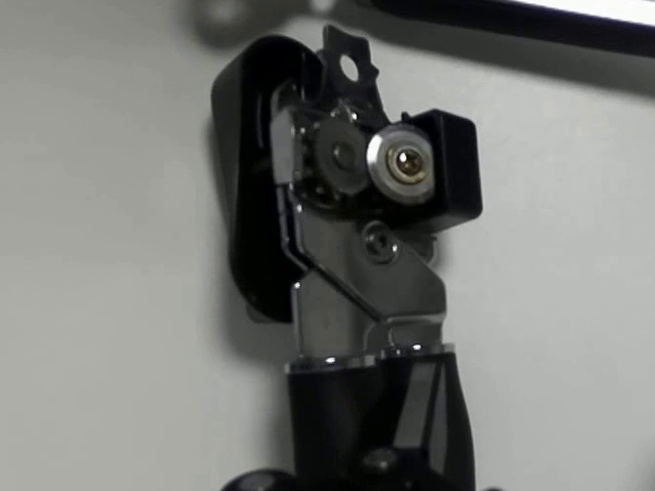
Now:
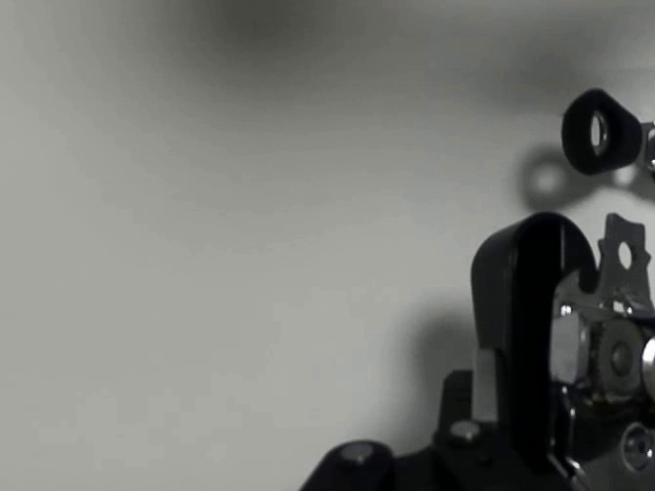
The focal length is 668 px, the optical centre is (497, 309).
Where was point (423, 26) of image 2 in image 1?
out of view
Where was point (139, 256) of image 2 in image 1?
out of view
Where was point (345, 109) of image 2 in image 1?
out of view
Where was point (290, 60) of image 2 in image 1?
out of view
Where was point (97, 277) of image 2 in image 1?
out of view
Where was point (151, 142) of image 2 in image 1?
out of view
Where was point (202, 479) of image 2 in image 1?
out of view
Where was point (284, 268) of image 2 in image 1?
out of view
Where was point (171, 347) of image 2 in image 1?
out of view
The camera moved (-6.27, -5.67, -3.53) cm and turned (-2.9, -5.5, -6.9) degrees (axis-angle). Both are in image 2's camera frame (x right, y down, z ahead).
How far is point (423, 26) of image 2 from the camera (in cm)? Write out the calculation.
Same point in image 1: out of view, so can't triangulate
Depth by eye ≈ 21.9 cm
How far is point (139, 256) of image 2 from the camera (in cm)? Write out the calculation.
Same point in image 1: out of view, so can't triangulate
Depth by eye ≈ 20.8 cm
